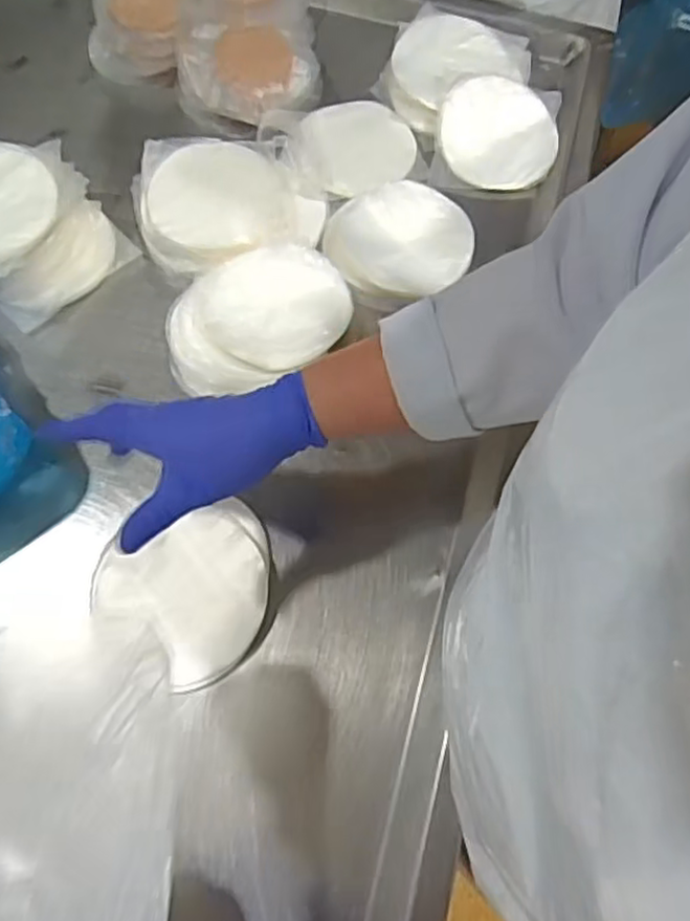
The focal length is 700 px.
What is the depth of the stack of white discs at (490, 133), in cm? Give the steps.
Opposite edges: (435, 138), (559, 139)
Actual size ≈ 12.9 cm
Size in the image = sqrt((559 - 435)^2 + (139 - 138)^2) = 124 px
Distance from the camera = focal length * actual size / size in the image = 700 * 12.9 / 124 = 72.8 cm
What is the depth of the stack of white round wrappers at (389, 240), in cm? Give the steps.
Opposite edges: (322, 240), (475, 240)
Actual size ≈ 14.5 cm
Size in the image = 475 - 322 = 153 px
Distance from the camera = focal length * actual size / size in the image = 700 * 14.5 / 153 = 66.3 cm
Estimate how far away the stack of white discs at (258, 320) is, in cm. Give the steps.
Opposite edges: (171, 370), (347, 286)
Actual size ≈ 17.4 cm
Size in the image = sqrt((347 - 171)^2 + (370 - 286)^2) = 195 px
Distance from the camera = focal length * actual size / size in the image = 700 * 17.4 / 195 = 62.5 cm
